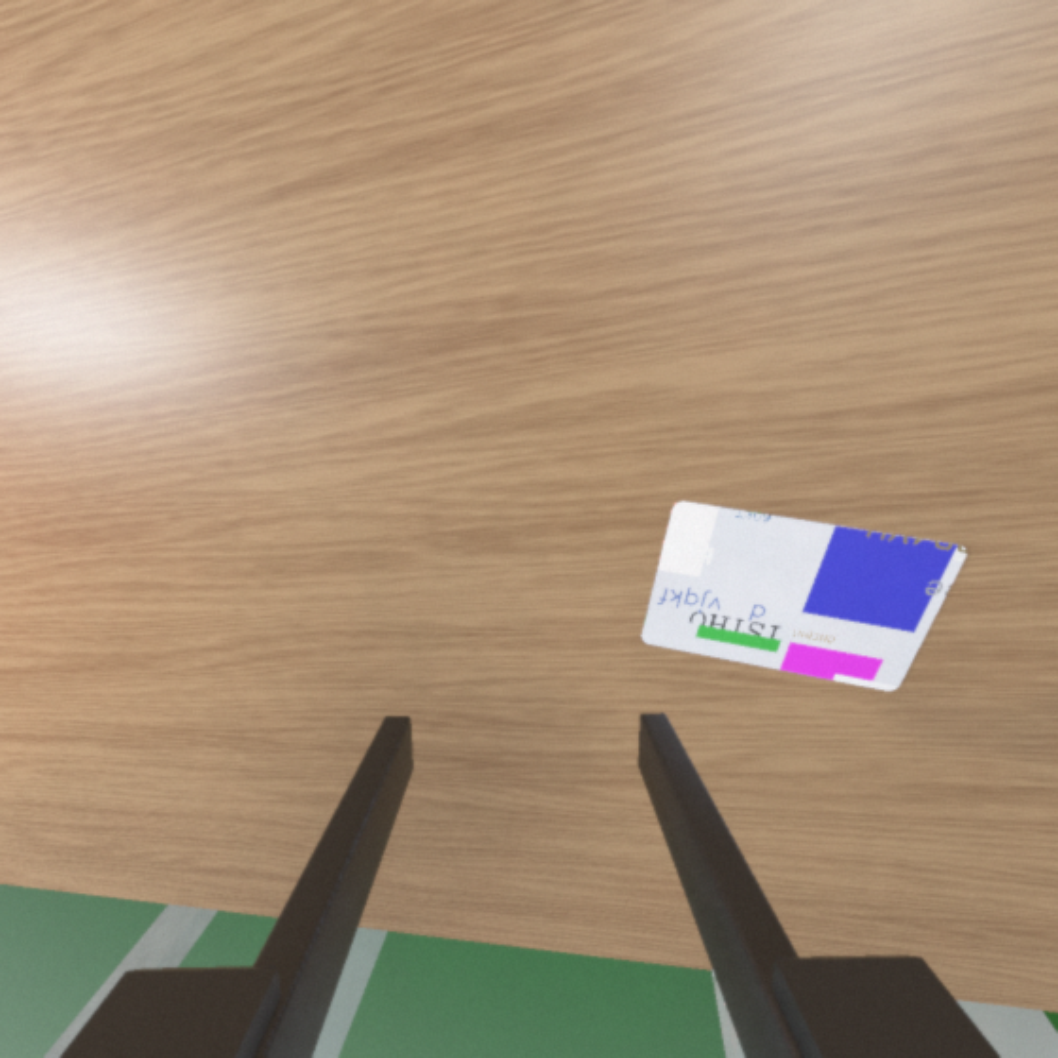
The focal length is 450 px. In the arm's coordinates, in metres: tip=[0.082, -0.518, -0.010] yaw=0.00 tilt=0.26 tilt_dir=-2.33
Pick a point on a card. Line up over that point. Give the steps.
Card: at (798, 594)
Spot straight below the gripper: (556, 602)
Offset right in the picture ≈ 0.079 m
Offset up in the picture ≈ 0.011 m
Picture right, in the arm's axes = (cos(yaw), sin(yaw)) = (cos(0.00), sin(0.00)) = (1.000, 0.000)
Picture up, in the arm's axes = (-sin(yaw), cos(yaw)) = (0.000, 1.000)
Move = offset right × picture right + offset up × picture up = 0.079 × (1.000, 0.000) + 0.011 × (0.000, 1.000) = (0.079, 0.011) m
Goal = tip + move = (0.082, -0.518) + (0.079, 0.011) = (0.161, -0.507) m
Distance to move = √(0.079² + 0.011²) = 0.080 m
Lined up before moving (within 0.02 m)? 0.080 ≥ 0.02, so no
